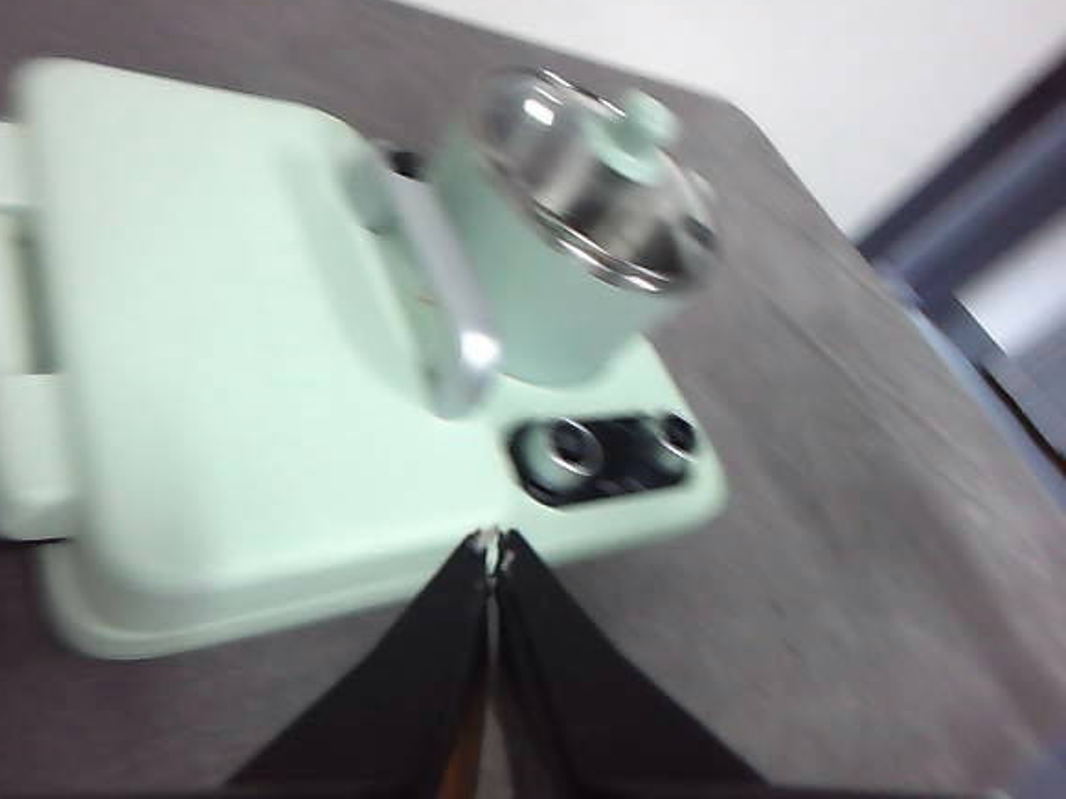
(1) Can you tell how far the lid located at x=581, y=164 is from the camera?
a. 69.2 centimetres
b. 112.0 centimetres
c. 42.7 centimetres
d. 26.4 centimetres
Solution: c
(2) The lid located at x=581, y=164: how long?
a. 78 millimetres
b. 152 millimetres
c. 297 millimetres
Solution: b
